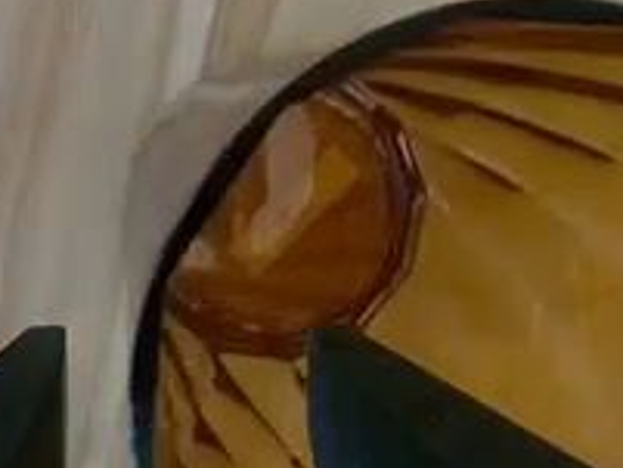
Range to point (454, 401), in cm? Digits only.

9.1

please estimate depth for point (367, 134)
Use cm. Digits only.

23.5

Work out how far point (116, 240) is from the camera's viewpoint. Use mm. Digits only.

228

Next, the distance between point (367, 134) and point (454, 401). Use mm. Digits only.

149

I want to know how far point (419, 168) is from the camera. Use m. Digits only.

0.241

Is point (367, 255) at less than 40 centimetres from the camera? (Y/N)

Y

